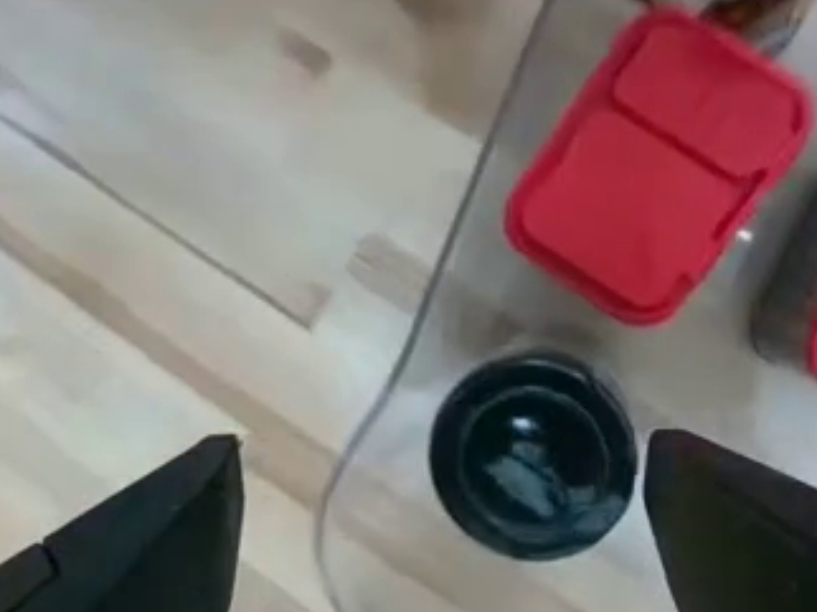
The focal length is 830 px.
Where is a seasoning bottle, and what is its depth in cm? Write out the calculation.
Location: (531, 455)
Edges: (532, 354), (532, 559)
Size in pixels = 559 − 354 = 205 px
Actual size ≈ 4.3 cm
Distance from the camera = focal length × actual size ÷ size in pixels = 830 × 4.3 ÷ 205 = 17.4 cm
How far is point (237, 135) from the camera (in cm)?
30.0
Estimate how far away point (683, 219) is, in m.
0.18
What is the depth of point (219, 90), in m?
0.30
